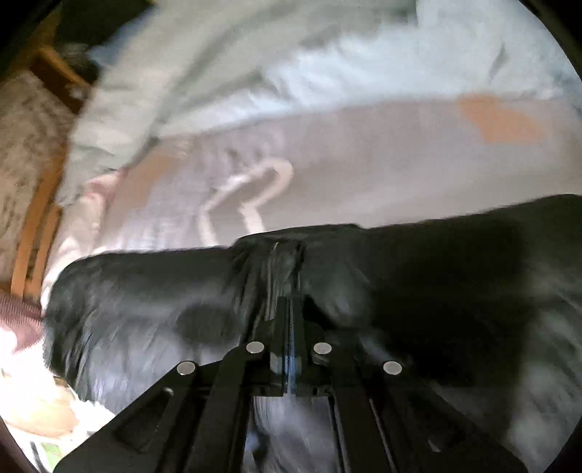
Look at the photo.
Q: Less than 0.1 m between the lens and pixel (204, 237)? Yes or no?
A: no
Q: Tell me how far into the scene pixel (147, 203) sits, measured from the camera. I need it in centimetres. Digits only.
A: 33.2
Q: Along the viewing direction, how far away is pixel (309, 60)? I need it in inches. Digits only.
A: 8.7
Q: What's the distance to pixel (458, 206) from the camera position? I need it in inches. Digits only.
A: 5.6
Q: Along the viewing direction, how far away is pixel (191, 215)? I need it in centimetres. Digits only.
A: 26.5
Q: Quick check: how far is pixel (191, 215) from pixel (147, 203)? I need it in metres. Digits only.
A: 0.145
